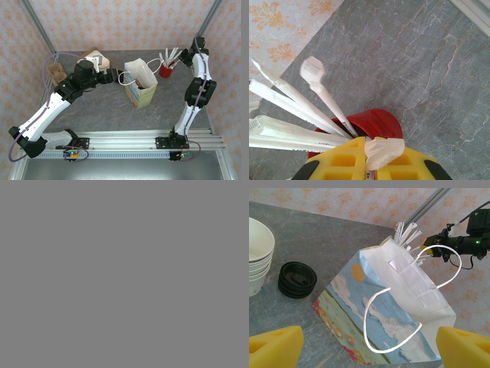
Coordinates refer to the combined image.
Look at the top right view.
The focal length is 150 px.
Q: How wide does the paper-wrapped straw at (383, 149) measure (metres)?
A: 0.018 metres
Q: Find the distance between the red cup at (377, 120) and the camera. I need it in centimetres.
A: 18.7 centimetres
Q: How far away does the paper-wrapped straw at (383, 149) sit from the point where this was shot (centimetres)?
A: 6.8 centimetres
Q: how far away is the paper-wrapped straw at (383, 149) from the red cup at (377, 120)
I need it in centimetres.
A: 12.0 centimetres
